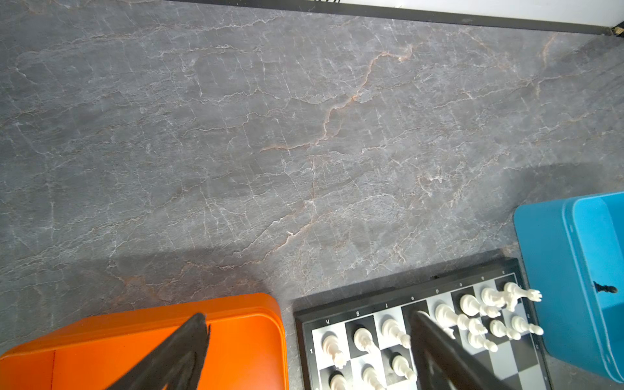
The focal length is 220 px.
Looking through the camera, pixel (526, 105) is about 33.6 centimetres away.
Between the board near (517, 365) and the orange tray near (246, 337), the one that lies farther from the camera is the board.
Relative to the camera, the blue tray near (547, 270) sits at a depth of 26.2 centimetres.
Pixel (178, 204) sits 21.6 centimetres from the camera.
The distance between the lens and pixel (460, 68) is 32.2 centimetres.
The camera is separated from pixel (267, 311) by 16.6 centimetres.
